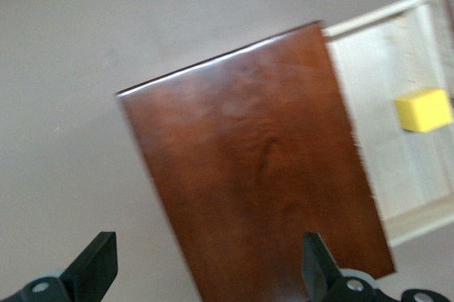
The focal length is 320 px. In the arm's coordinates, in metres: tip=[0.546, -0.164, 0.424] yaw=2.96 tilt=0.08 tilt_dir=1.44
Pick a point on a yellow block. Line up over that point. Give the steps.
Yellow block: pixel (424, 109)
Spot straight below the gripper: (220, 142)
Offset right in the image ≈ 0.282 m
Offset up in the image ≈ 0.027 m
Image right, in the arm's axes = (cos(yaw), sin(yaw)) = (cos(2.96), sin(2.96)) = (-0.984, 0.181)
Image up, in the arm's axes = (-sin(yaw), cos(yaw)) = (-0.181, -0.984)
Move = offset right × image right + offset up × image up = 0.282 × (-0.984, 0.181) + 0.027 × (-0.181, -0.984) = (-0.282, 0.024) m
Goal = tip + move = (0.546, -0.164) + (-0.282, 0.024) = (0.264, -0.140) m
Distance to move = √((-0.282)² + 0.024²) = 0.283 m
Lined up before the move (within 0.02 m)? 0.283 ≥ 0.02, so no
